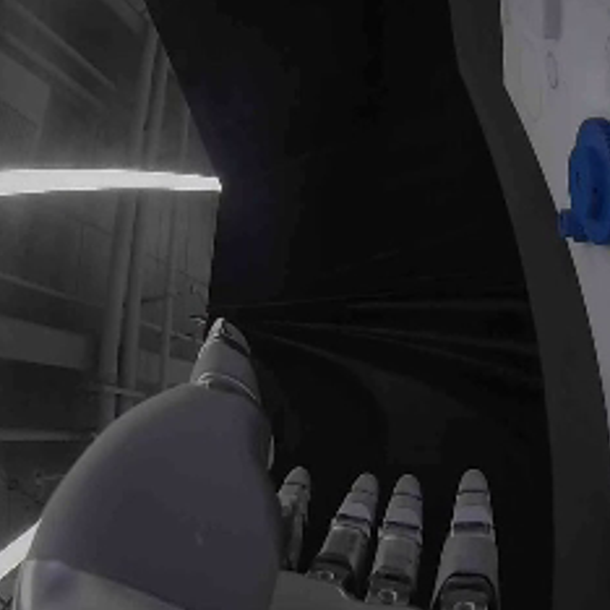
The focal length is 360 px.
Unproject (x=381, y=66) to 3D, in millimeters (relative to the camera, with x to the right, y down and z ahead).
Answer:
(315, -733, 1277)

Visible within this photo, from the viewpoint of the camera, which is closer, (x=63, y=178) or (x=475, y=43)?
(x=475, y=43)

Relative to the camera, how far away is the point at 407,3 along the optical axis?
1074 millimetres

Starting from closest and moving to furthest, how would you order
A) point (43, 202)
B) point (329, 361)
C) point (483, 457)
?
point (483, 457)
point (329, 361)
point (43, 202)

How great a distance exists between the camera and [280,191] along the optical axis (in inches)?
67.58

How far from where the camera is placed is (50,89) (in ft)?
5.68

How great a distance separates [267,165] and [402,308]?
3.006 feet

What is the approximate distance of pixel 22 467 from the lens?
61.76 inches

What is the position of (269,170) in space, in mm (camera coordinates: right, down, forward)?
(-168, -553, 1787)

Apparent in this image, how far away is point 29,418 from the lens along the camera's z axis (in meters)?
1.61

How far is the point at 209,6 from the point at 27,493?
226.3 centimetres

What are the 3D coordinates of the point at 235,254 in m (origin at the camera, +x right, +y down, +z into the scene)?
(-0.333, -0.202, 1.714)

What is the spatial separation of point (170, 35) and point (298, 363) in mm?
1150

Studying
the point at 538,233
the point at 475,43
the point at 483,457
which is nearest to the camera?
the point at 538,233

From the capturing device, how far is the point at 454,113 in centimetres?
138.1

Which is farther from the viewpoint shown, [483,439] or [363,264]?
[363,264]

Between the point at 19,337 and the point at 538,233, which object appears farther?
the point at 19,337

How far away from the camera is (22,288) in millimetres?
1622

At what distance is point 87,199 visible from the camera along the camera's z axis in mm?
2037

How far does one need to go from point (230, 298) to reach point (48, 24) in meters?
1.92

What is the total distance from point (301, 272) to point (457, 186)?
689mm

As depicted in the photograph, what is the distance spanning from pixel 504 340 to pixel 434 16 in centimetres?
89.2

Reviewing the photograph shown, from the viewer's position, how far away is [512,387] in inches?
37.43
